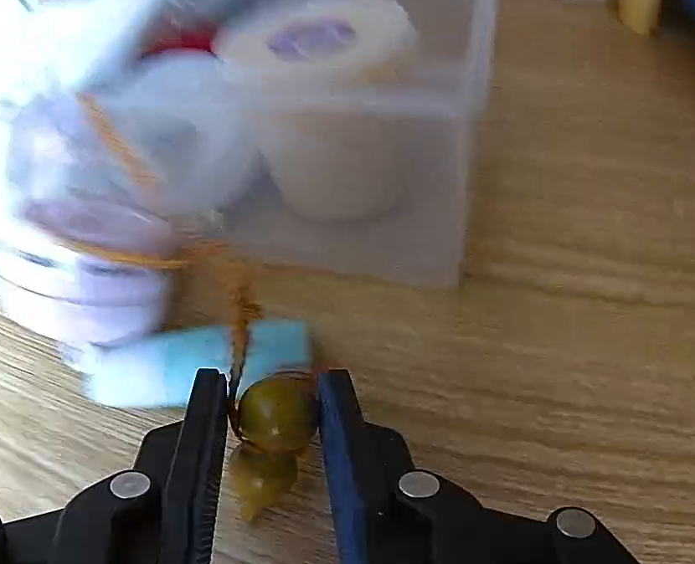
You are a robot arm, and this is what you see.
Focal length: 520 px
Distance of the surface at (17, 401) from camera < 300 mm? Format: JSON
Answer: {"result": true}
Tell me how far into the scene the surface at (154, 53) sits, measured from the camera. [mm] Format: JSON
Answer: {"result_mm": 204}
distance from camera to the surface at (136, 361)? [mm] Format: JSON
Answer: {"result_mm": 153}
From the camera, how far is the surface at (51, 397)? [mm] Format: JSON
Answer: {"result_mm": 164}
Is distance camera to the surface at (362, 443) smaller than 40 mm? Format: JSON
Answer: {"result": false}
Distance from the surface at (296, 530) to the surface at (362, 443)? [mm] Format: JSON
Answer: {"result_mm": 53}
